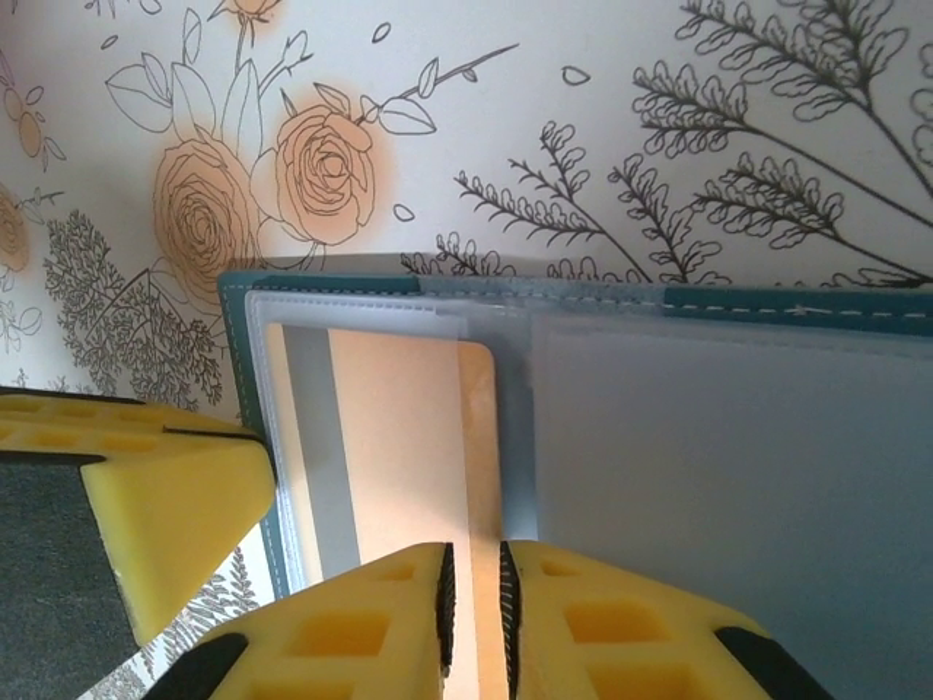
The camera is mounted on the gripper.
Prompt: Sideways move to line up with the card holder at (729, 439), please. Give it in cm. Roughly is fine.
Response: Something like 3cm to the right.

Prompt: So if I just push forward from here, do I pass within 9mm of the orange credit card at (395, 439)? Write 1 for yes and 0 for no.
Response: 0

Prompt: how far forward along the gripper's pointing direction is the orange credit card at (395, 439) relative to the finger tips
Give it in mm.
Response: About 15mm along the axis.

